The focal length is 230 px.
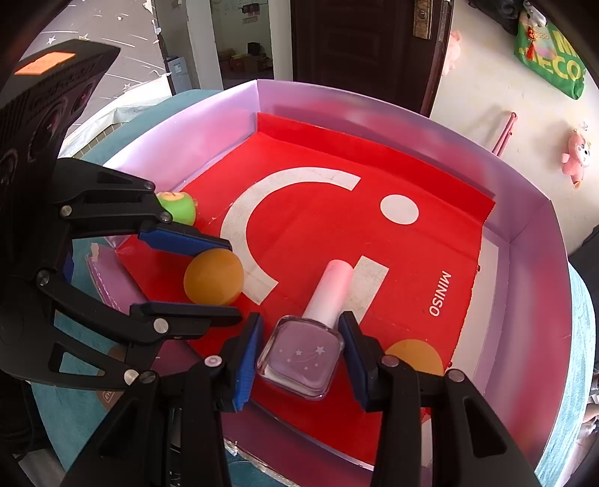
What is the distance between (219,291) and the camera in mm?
118

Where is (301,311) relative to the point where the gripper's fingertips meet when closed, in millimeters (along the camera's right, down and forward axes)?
(0, -7, 1)

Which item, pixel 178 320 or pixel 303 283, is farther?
pixel 303 283

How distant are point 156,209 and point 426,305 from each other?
17.4 centimetres

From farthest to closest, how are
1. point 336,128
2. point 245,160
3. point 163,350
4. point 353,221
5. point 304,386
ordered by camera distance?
1. point 245,160
2. point 336,128
3. point 353,221
4. point 163,350
5. point 304,386

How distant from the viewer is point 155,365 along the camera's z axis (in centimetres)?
11.3

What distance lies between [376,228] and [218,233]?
11.6 cm

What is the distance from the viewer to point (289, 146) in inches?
8.48

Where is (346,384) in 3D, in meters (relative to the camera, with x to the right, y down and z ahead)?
(0.025, 0.066, 0.107)

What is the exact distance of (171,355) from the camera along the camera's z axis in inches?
4.59

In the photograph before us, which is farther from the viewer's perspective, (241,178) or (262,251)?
(241,178)

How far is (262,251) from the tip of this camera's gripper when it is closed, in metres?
0.06

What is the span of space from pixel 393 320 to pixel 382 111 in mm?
161

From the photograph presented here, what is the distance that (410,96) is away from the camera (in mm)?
578

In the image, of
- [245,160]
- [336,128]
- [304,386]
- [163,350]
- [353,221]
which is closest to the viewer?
[304,386]

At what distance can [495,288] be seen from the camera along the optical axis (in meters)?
0.13

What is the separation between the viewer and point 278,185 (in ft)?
0.61

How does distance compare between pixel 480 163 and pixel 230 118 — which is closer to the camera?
pixel 480 163

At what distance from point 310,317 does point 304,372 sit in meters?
0.03

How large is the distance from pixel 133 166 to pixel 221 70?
4799 millimetres

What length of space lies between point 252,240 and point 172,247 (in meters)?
0.06

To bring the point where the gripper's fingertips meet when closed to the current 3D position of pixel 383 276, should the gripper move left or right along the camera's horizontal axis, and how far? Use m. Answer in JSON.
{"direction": "right", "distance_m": 0.053}

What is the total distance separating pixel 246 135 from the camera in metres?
0.23

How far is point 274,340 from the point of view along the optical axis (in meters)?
0.10

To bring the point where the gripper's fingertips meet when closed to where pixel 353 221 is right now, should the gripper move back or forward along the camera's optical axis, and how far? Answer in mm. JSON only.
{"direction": "forward", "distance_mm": 36}

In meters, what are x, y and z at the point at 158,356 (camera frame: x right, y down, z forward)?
(-0.089, 0.061, 0.115)

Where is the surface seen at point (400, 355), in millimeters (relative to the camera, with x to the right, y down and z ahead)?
(49, 46, 98)
